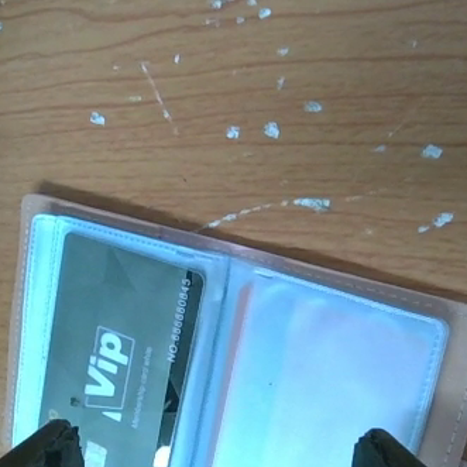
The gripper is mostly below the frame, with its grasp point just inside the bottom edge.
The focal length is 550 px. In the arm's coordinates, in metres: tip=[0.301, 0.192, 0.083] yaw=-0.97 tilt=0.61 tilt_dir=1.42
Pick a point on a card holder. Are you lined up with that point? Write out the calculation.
Card holder: pixel (222, 371)
Where the gripper would land, going straight down: (330, 359)
Gap right in the picture ≈ -0.033 m
Gap up in the picture ≈ -0.007 m
Picture right, in the arm's axes = (cos(yaw), sin(yaw)) = (cos(-0.97), sin(-0.97)) = (0.565, -0.825)
Picture up, in the arm's axes = (-sin(yaw), cos(yaw)) = (0.825, 0.565)
Move = gap right × picture right + gap up × picture up = -0.033 × (0.565, -0.825) + (-0.007) × (0.825, 0.565) = (-0.024, 0.023) m
New position = tip + move = (0.301, 0.192) + (-0.024, 0.023) = (0.277, 0.215) m
Distance to move = √((-0.024)² + 0.023²) = 0.033 m
Lined up (within 0.02 m)? 0.033 ≥ 0.02, so no
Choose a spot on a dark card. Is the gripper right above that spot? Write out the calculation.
Dark card: pixel (127, 305)
Where the gripper would land, going straight down: (330, 359)
Gap right in the picture ≈ -0.064 m
Gap up in the picture ≈ 0.012 m
Picture right, in the arm's axes = (cos(yaw), sin(yaw)) = (cos(-0.97), sin(-0.97)) = (0.565, -0.825)
Picture up, in the arm's axes = (-sin(yaw), cos(yaw)) = (0.825, 0.565)
Move = gap right × picture right + gap up × picture up = -0.064 × (0.565, -0.825) + 0.012 × (0.825, 0.565) = (-0.026, 0.060) m
New position = tip + move = (0.301, 0.192) + (-0.026, 0.060) = (0.275, 0.252) m
Distance to move = √((-0.026)² + 0.060²) = 0.065 m
Lined up (within 0.02 m)? 0.065 ≥ 0.02, so no
